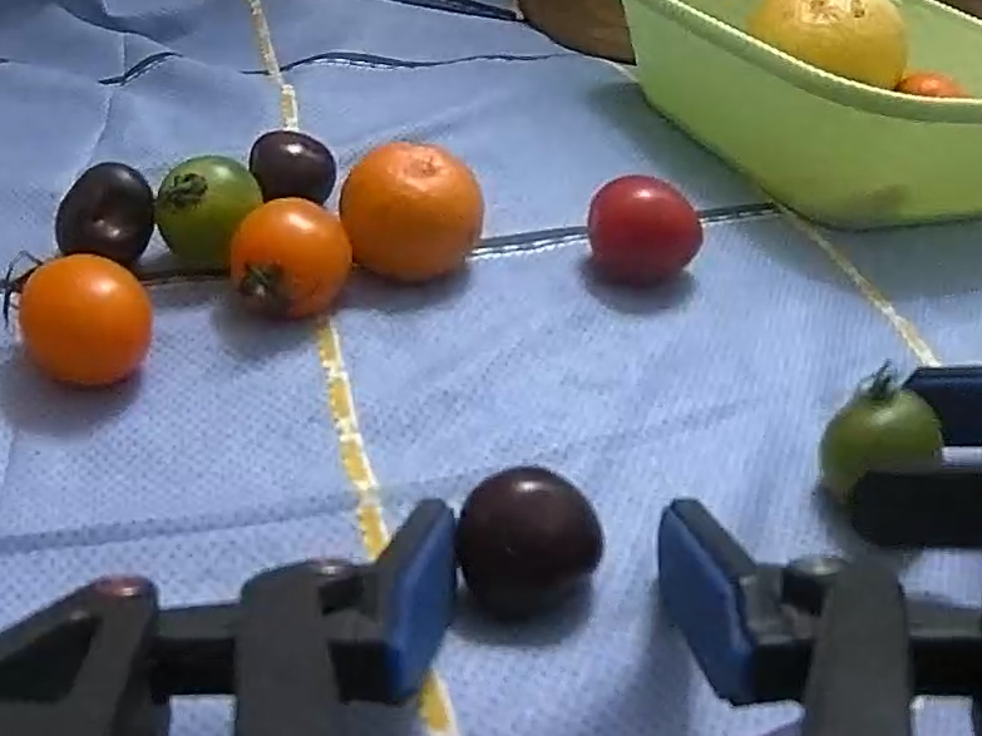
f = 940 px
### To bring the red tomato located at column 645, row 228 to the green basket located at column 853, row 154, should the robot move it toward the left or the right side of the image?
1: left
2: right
2

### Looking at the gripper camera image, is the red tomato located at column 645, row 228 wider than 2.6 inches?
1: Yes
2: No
2

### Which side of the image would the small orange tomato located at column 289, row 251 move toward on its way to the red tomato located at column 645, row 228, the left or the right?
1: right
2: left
1

